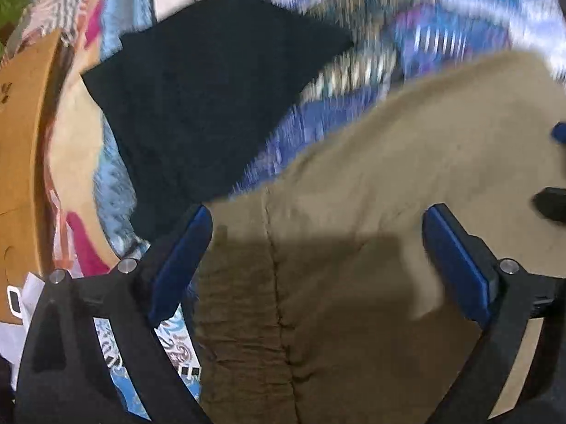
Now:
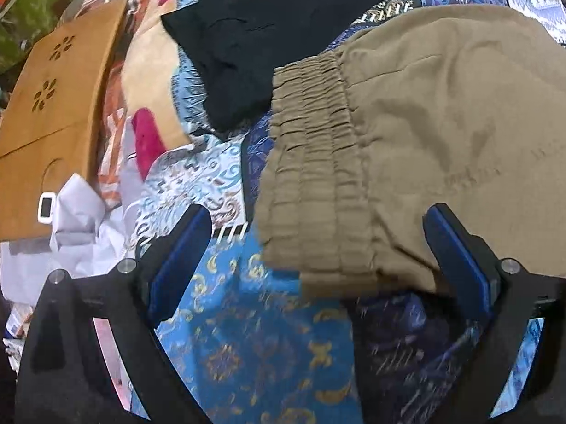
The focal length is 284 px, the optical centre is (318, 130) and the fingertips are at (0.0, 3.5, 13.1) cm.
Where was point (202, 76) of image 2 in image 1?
[128, 169]
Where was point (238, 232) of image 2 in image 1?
[195, 374]
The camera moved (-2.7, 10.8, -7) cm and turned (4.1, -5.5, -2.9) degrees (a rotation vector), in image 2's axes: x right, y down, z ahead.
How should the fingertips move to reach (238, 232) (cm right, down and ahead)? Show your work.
Match in image 1: (195, 374)
Lens distortion: too large to triangulate
Estimated depth: about 20.1 cm
Right of the camera: about -6.1 cm
Down from the camera: about 7.8 cm
Offset = (right, down, depth) - fingertips = (-6.1, 7.8, 20.1) - (0.0, 3.5, 13.1) = (-6.1, 4.3, 7.0) cm
Would closing now pinch that exact spot? no
